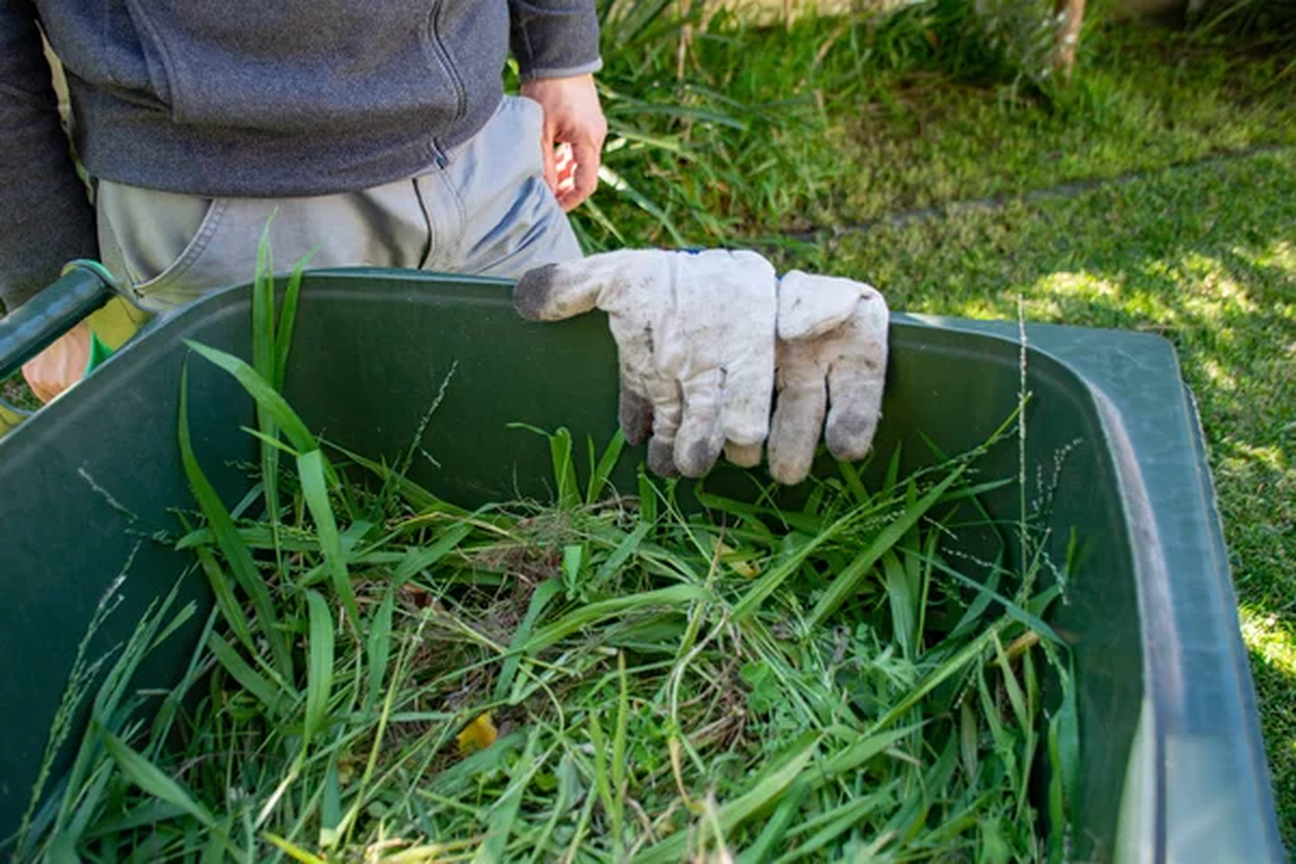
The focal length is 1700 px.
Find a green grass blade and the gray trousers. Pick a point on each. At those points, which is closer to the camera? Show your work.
Green grass blade: at (232, 543), depth: about 128.4 cm
Gray trousers: at (348, 227), depth: about 143.6 cm
Comparison: 128.4 < 143.6
Answer: green grass blade
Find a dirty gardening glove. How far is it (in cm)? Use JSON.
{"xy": [677, 346], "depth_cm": 125.6}
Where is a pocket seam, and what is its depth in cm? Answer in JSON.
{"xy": [186, 251], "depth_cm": 140.0}
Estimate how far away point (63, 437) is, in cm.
116.5
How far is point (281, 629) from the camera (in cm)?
130.2
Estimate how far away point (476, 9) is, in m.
1.45
